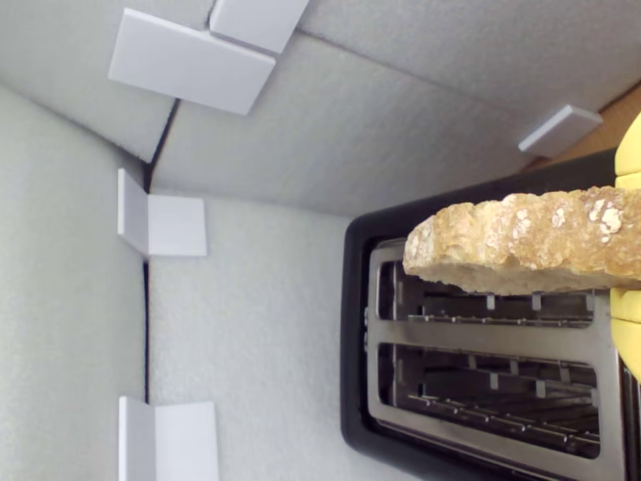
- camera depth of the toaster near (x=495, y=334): 36.9cm
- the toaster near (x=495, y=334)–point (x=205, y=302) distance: 36.6cm
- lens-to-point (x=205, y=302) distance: 61.2cm
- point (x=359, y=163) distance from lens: 62.5cm
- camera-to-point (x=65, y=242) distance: 48.7cm
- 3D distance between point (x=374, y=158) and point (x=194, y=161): 22.0cm
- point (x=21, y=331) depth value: 41.4cm
